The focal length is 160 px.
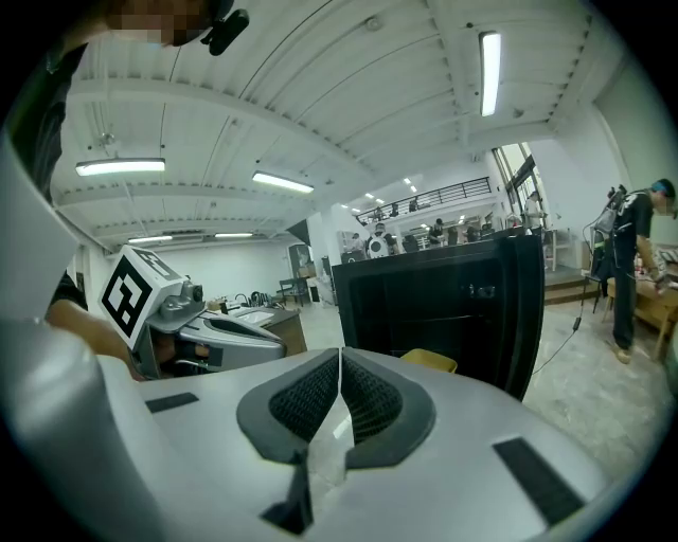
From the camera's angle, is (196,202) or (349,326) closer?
(349,326)

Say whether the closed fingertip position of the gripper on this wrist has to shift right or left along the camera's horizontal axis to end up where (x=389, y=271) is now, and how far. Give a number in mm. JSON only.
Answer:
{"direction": "right", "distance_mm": 105}

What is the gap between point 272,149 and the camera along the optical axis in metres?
1.90

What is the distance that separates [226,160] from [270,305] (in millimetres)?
2938

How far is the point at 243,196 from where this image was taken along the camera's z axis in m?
2.80

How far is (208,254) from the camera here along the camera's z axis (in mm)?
4091

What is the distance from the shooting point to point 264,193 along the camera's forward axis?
3.11 metres

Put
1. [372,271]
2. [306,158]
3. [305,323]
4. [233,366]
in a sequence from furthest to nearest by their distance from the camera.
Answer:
[305,323], [306,158], [372,271], [233,366]

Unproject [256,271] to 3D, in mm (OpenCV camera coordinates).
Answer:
(-2763, 41, 4962)

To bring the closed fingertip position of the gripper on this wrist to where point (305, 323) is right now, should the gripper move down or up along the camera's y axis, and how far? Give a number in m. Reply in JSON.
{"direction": "down", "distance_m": 1.005}

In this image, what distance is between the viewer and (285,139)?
1.77 metres

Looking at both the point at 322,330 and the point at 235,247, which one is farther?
the point at 235,247

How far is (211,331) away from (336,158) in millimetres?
2800

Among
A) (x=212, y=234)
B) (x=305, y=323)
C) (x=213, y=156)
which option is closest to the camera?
(x=213, y=156)

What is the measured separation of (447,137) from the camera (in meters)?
1.98

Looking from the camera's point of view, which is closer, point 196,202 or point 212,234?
point 196,202

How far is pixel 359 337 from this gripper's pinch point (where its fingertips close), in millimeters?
286

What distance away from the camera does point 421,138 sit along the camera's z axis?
6.789 feet

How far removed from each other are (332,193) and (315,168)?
114.3 cm

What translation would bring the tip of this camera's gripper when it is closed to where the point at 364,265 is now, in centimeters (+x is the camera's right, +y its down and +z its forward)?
(5.9, -6.4, 23.0)

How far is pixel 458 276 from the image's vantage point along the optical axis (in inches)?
12.96

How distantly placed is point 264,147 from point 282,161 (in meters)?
0.44

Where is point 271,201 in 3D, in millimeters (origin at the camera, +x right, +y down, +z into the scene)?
(-1559, -1565, 3322)

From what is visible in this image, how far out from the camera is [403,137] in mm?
2046

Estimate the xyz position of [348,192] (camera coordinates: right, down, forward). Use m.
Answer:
(0.188, -1.915, 3.687)

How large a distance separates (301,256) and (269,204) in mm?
1825

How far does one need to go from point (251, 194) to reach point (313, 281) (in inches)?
99.81
